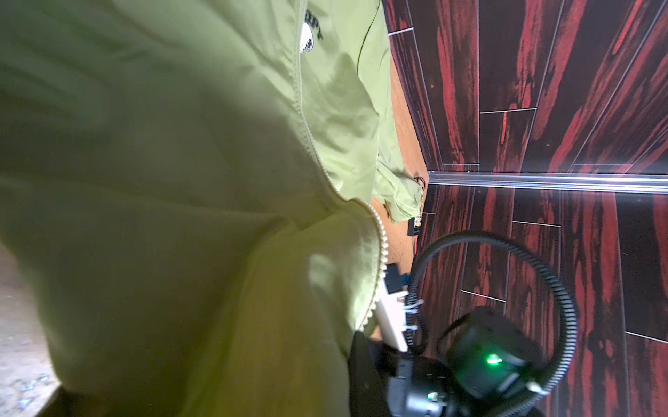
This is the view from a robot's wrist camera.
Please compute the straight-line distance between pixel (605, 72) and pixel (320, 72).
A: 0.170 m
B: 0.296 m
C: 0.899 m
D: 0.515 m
D
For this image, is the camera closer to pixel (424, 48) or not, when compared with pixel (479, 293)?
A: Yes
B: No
A
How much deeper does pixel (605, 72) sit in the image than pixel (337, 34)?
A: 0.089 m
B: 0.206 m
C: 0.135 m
C
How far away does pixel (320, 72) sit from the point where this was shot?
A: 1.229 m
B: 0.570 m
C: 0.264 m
C
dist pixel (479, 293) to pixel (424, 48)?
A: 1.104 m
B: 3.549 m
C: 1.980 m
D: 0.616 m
D
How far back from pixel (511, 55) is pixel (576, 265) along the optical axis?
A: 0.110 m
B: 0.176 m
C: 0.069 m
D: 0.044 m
B
